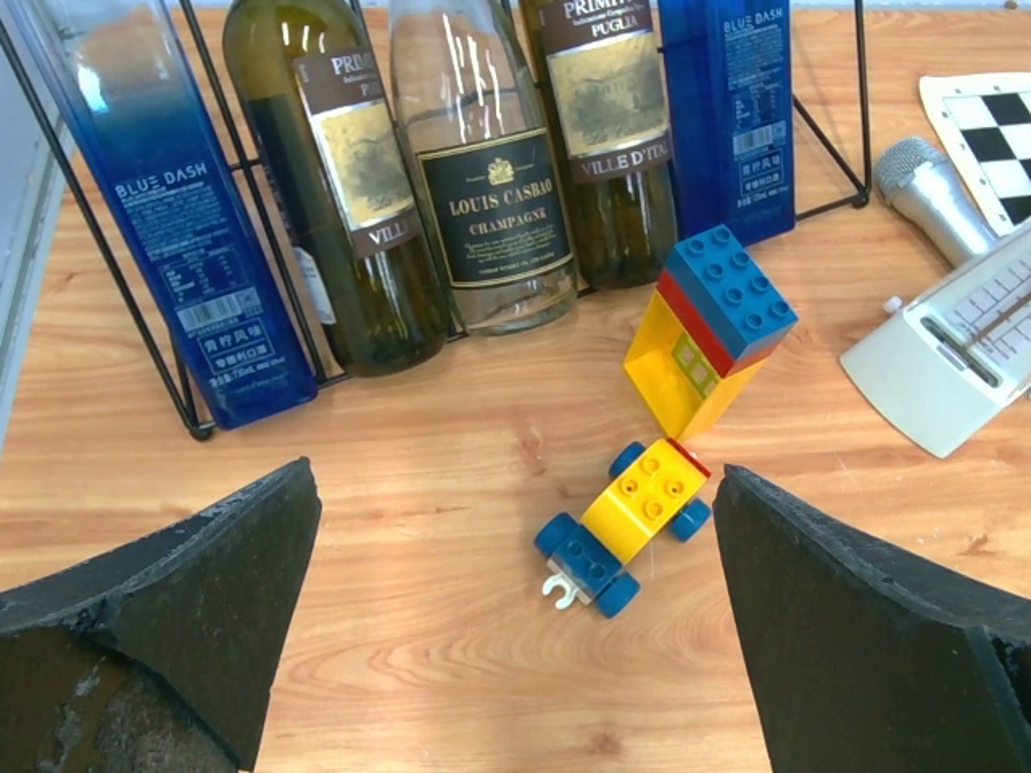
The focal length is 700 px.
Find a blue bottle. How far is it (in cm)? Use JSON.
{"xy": [103, 44], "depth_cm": 31.0}
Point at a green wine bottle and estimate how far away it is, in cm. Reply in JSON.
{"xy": [297, 47], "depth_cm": 34.1}
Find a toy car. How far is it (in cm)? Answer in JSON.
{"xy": [587, 546], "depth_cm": 37.7}
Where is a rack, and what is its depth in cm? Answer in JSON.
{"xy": [45, 124], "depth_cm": 34.4}
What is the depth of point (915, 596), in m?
0.081
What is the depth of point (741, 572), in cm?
13.2
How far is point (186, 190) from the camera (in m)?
0.338
